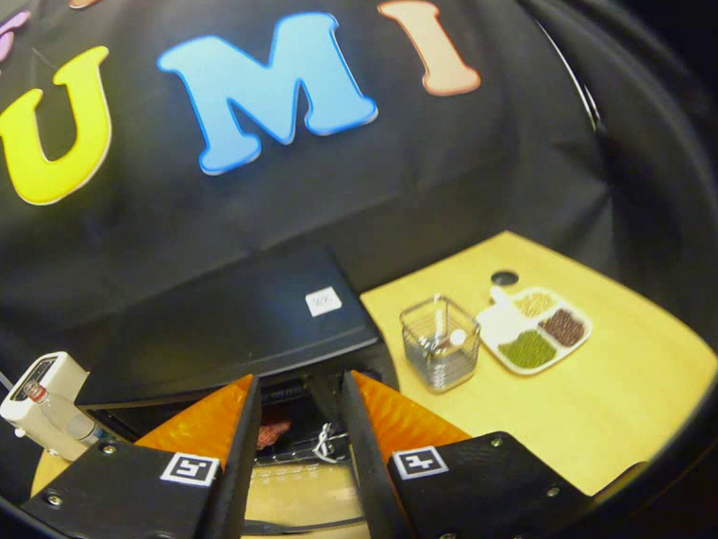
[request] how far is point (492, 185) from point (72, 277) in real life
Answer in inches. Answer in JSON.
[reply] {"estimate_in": 36.8}
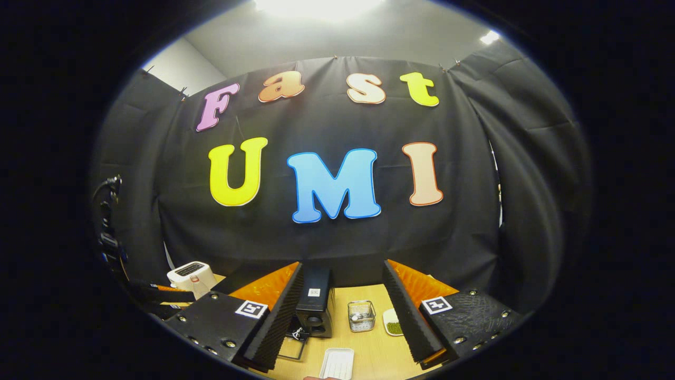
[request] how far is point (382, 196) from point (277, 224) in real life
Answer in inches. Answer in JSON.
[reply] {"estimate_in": 17.0}
